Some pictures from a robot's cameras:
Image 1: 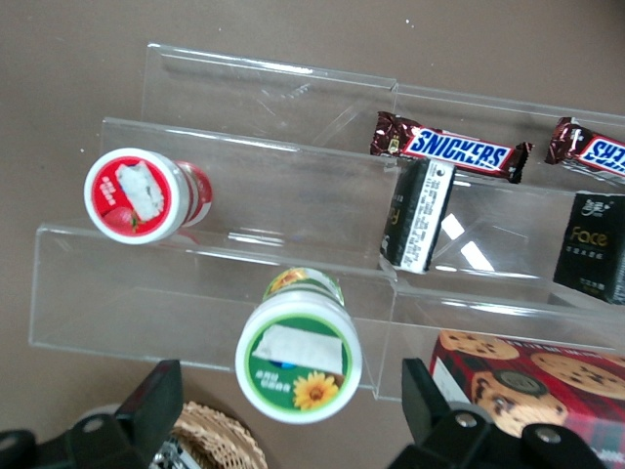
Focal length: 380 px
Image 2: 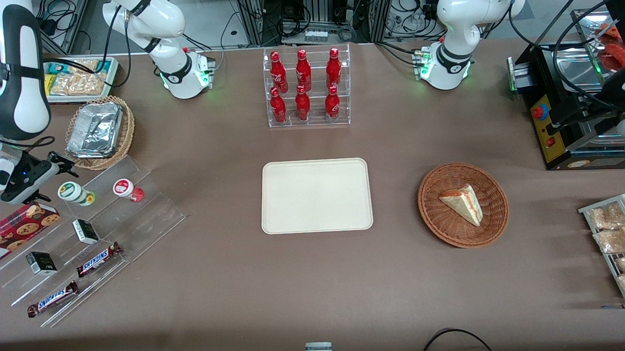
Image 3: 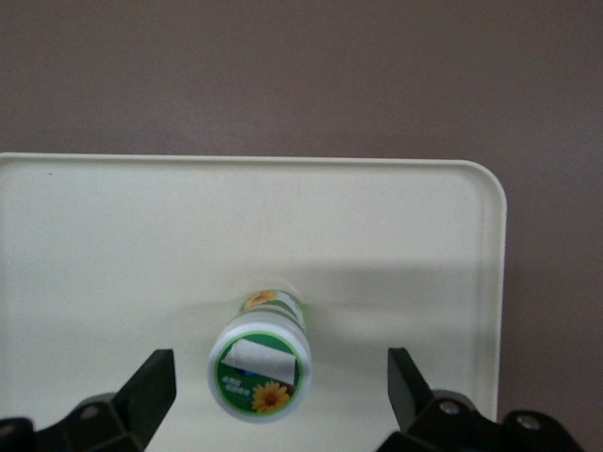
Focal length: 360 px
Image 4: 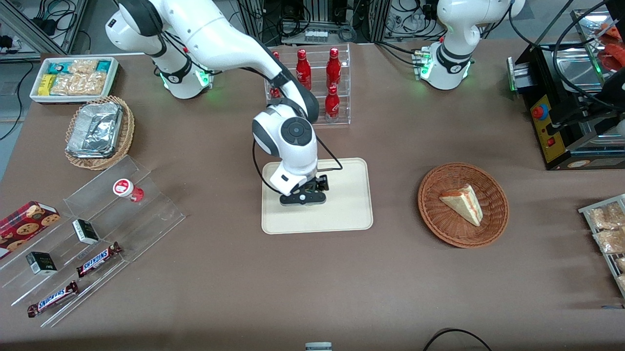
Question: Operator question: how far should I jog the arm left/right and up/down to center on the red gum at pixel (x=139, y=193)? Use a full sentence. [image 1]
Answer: The sideways and vertical offset from the gripper's axis to the red gum at pixel (x=139, y=193) is 9.1 centimeters to the left and 6.9 centimeters up.

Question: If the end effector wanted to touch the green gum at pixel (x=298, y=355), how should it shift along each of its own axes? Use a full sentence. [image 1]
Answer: Measured from the fingertips in the gripper frame, the green gum at pixel (x=298, y=355) lies 0.2 centimeters to the right, 0.1 centimeters up and 0.5 centimeters forward.

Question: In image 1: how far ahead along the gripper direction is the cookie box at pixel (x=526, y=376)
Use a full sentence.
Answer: The remaining forward travel before the fingers are even with the cookie box at pixel (x=526, y=376) is 3.4 centimeters.

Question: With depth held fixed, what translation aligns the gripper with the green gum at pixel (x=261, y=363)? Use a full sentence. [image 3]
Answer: Pointing the fingers straight at the green gum at pixel (x=261, y=363) calls for a shift of 1.3 centimeters to the left and 2.0 centimeters down.

